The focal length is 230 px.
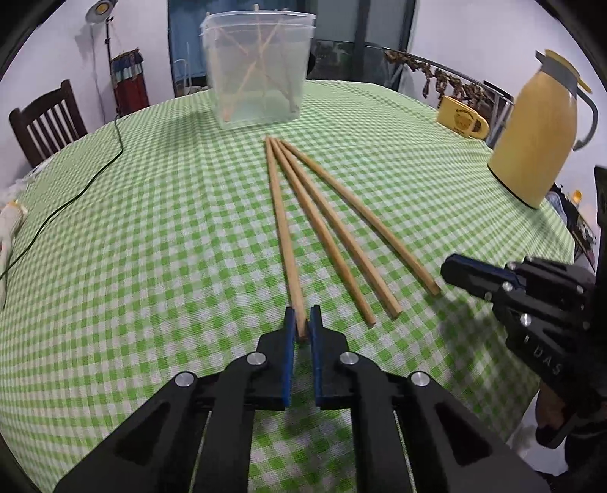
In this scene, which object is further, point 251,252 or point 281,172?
point 281,172

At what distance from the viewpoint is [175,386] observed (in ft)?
0.199

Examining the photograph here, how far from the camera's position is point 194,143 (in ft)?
0.842

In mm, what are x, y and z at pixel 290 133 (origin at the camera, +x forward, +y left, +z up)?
(276, 14, 160)

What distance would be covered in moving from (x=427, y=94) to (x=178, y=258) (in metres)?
2.252

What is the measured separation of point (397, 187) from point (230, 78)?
0.251 m

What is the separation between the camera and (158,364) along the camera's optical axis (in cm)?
10.5

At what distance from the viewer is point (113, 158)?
24.9cm

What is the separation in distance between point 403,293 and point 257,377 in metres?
0.112

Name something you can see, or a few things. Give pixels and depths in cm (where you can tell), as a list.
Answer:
- green checked counter (152, 247): 15.5 cm
- yellow jug (535, 137)
- yellow mug (461, 121): 37.6 cm
- clear plastic tub (260, 72)

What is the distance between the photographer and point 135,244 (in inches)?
6.11

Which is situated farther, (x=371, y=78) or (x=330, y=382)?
(x=371, y=78)

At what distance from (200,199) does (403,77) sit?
112.92 inches

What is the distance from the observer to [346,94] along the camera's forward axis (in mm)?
459

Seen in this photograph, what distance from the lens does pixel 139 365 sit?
0.103m

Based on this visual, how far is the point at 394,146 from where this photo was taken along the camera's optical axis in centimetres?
27.5

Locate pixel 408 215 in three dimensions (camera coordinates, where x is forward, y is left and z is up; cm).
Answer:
(19.4, -9.7, 3.6)

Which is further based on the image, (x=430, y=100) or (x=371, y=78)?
(x=371, y=78)
